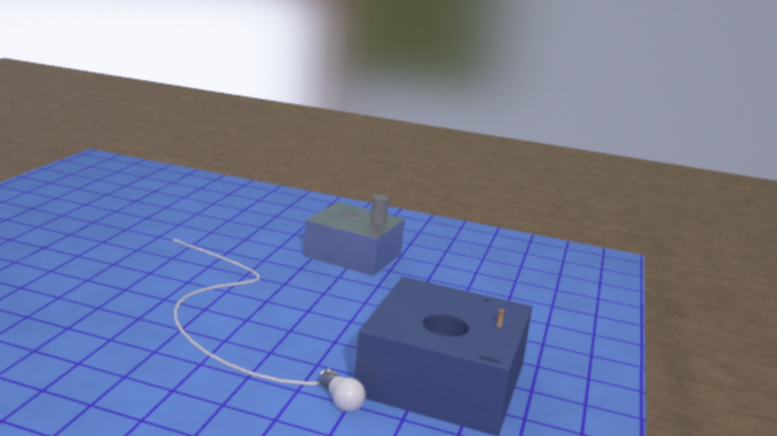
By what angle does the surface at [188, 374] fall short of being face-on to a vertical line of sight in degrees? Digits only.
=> 0
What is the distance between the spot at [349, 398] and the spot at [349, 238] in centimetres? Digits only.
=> 32.2
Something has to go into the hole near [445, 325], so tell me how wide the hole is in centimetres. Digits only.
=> 4.3
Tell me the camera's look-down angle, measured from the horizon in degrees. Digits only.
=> 20
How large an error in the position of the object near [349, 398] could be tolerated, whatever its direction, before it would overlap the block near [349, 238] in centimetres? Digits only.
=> 26.2
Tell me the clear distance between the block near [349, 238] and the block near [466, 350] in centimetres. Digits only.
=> 14.3
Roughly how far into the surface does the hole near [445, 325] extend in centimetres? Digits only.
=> 2.0
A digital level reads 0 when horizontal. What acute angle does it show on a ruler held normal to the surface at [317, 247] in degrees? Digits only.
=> 0
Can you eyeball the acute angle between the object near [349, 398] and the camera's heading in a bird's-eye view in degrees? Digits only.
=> 42
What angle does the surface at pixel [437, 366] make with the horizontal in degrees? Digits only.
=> 90
